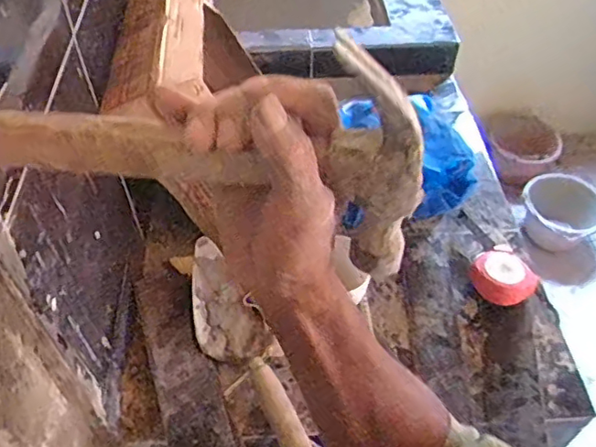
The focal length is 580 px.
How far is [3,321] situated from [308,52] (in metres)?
0.865

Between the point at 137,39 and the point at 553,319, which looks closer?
the point at 137,39

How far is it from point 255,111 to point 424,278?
0.677 meters

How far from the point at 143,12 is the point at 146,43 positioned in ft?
0.277

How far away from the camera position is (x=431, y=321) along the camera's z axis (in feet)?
2.760

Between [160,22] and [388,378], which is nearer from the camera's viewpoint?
[388,378]

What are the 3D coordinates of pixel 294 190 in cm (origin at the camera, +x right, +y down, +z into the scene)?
(-0.2, -1.6, 28.1)

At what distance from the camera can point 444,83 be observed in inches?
48.33

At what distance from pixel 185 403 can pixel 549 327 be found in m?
0.513

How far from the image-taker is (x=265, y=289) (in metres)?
0.335

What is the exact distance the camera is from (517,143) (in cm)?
214.6

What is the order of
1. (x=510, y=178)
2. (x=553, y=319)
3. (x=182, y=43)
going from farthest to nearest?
(x=510, y=178)
(x=553, y=319)
(x=182, y=43)

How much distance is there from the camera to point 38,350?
0.531m

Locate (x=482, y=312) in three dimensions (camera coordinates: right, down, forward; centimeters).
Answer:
(26.2, 12.6, 84.2)

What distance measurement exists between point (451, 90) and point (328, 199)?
1.008 m

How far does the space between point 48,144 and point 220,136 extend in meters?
0.098

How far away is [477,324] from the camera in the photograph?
32.92 inches

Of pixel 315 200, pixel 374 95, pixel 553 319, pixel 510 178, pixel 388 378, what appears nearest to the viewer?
pixel 374 95

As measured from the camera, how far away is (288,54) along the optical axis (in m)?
1.167

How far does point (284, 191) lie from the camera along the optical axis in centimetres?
28.4

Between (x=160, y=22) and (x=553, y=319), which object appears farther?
(x=553, y=319)

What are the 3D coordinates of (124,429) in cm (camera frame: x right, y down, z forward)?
(-21.7, 25.5, 72.3)

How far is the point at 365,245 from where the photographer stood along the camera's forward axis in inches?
12.54
